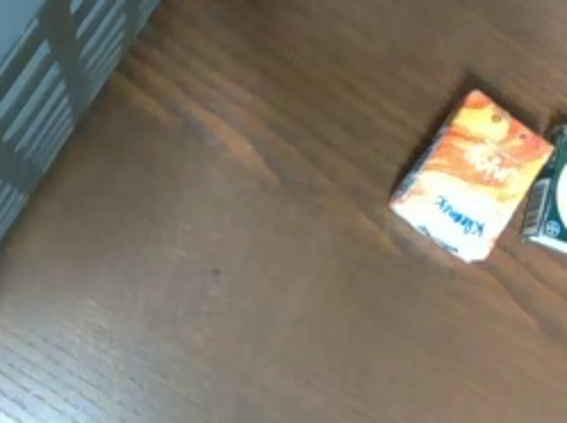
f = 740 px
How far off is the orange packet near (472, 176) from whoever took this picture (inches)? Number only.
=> 14.6
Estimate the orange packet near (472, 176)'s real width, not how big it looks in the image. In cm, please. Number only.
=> 5.3
